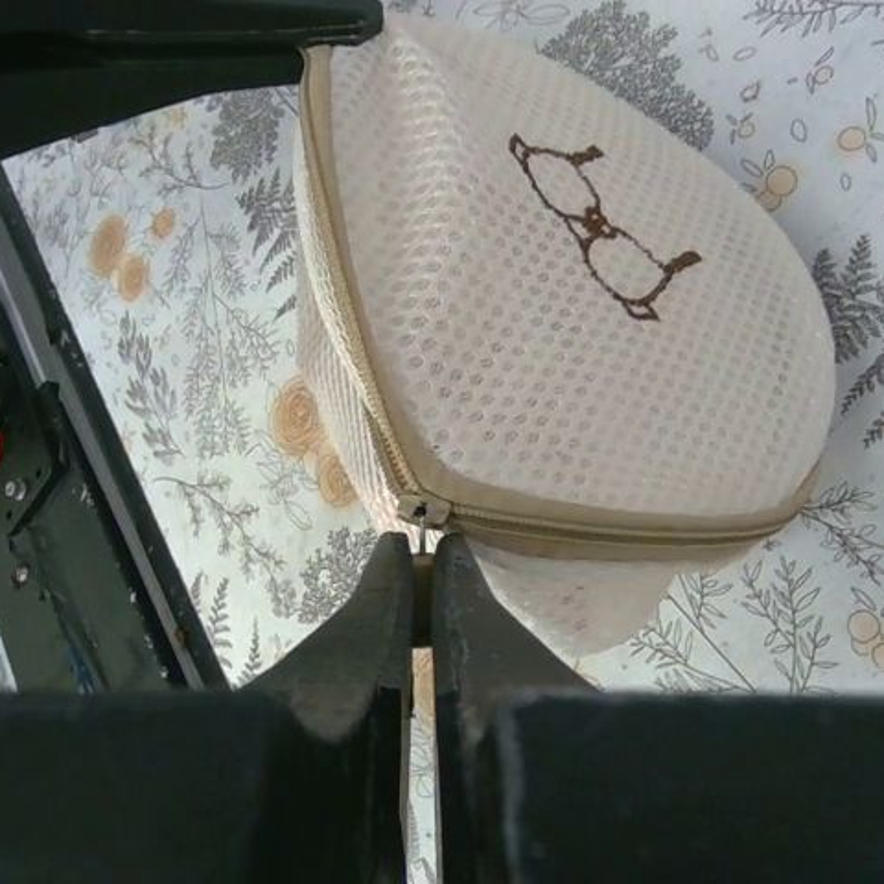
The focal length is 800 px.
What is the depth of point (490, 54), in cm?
19.1
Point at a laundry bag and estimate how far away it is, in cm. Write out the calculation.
Location: (507, 387)
Opposite edges: (297, 171), (794, 515)
Size in the image = √((794 - 297)² + (515 - 171)²) = 604 px
Real size ≈ 12.5 cm
Depth = focal length × real size / size in the image = 800 × 12.5 / 604 = 16.6 cm
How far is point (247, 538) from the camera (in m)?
0.396
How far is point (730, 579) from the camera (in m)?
0.264
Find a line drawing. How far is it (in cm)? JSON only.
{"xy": [601, 225], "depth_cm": 17.3}
